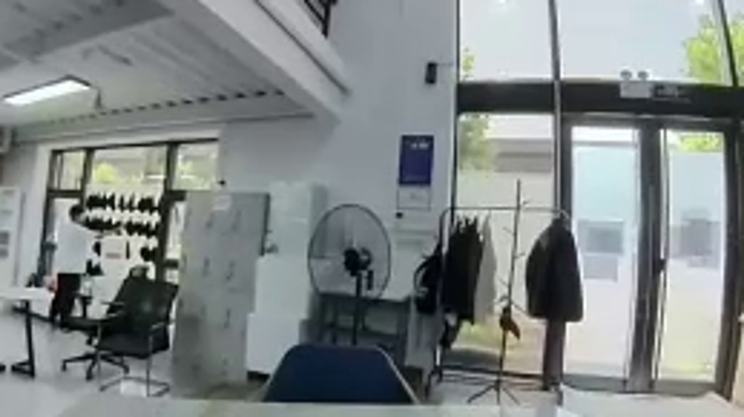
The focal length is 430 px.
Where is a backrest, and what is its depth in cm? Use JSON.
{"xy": [314, 369], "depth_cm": 116.7}
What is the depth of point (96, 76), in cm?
390.4
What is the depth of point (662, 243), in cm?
327.3
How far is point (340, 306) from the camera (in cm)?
374.4
